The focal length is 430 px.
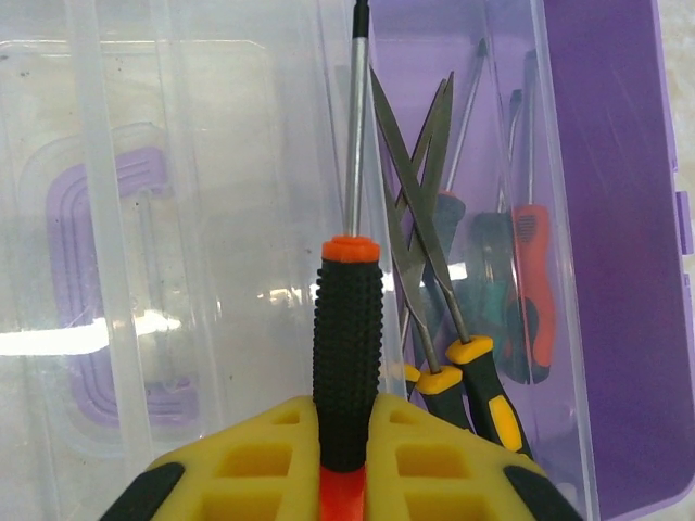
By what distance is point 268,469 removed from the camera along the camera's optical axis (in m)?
0.072

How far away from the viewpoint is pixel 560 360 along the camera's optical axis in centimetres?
27.0

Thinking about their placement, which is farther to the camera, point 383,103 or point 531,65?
point 531,65

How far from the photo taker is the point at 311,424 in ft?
0.252

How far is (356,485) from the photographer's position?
8.3 cm

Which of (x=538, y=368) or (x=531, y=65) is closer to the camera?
(x=538, y=368)

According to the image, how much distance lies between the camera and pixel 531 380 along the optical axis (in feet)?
0.783

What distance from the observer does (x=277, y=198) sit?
0.223m

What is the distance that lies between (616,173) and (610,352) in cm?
10.1

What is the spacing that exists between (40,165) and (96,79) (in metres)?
0.048

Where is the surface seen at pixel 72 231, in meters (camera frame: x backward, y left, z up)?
(-0.198, 0.125, 0.015)

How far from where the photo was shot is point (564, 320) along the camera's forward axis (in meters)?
0.273

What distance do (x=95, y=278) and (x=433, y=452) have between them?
7.31 inches

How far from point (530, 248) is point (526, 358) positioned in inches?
2.44

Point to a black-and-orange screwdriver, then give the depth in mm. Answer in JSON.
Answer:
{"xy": [348, 347], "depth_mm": 80}

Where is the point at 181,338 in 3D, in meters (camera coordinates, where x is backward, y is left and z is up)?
(-0.210, 0.078, -0.037)

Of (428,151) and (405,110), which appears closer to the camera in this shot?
(428,151)

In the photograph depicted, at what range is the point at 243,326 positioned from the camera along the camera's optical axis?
219mm
